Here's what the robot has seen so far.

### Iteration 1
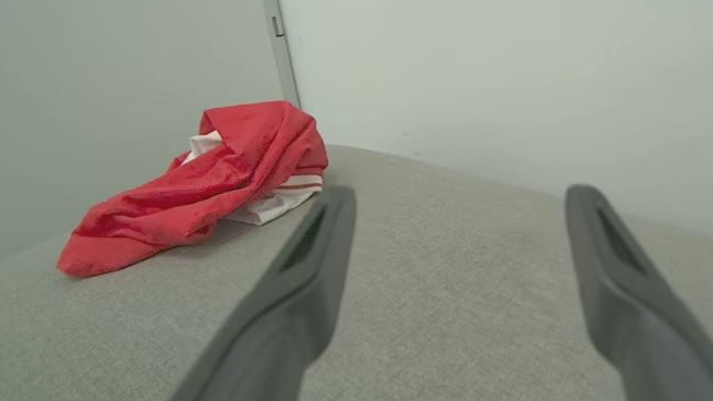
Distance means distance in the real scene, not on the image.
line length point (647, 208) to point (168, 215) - 51.5 centimeters.

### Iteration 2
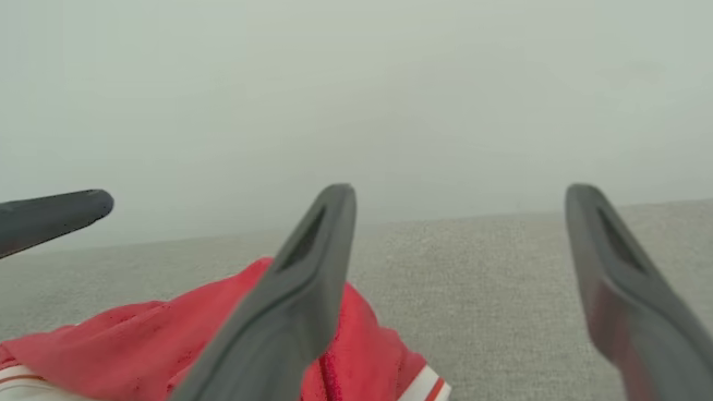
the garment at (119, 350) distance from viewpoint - 27.9 centimeters.
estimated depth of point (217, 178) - 70.8 centimeters.
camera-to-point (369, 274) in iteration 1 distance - 38.9 centimeters.
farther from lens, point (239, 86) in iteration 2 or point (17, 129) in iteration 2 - Point (17, 129) in iteration 2.

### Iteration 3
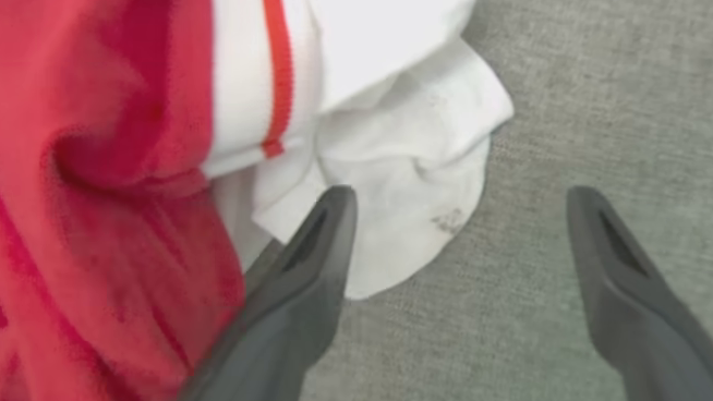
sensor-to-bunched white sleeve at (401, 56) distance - 10.1 centimeters.

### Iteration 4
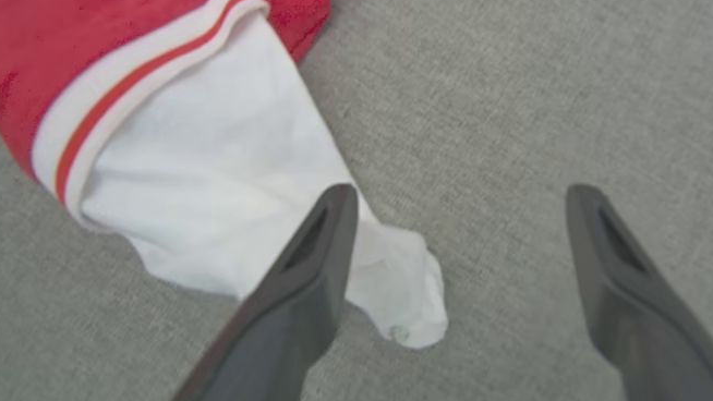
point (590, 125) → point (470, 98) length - 4.3 centimeters.
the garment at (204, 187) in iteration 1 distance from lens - 48.3 centimeters.
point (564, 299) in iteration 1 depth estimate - 32.7 centimeters.

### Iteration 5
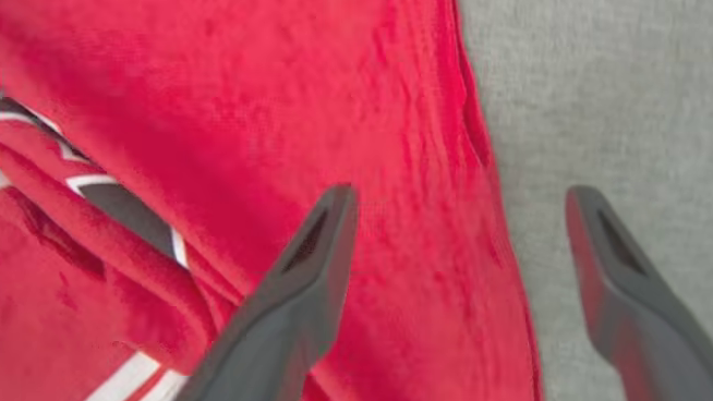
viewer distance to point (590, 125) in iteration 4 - 17.4 centimeters.
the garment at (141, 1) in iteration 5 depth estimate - 18.4 centimeters.
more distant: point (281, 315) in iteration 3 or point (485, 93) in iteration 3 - Point (485, 93) in iteration 3.
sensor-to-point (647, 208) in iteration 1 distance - 59.5 centimeters.
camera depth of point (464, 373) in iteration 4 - 16.0 centimeters.
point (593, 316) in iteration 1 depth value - 8.1 centimeters.
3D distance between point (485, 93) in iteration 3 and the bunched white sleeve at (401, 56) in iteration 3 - 2.8 centimeters.
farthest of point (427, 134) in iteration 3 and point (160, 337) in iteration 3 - Point (427, 134) in iteration 3.
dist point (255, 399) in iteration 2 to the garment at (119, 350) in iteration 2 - 23.4 centimeters.
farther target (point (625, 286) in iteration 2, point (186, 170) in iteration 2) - Point (186, 170) in iteration 2.
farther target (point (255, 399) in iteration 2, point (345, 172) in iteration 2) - Point (345, 172) in iteration 2.
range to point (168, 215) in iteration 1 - 45.4 centimeters.
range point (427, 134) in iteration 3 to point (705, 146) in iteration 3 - 6.9 centimeters.
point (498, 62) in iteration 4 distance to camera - 18.0 centimeters.
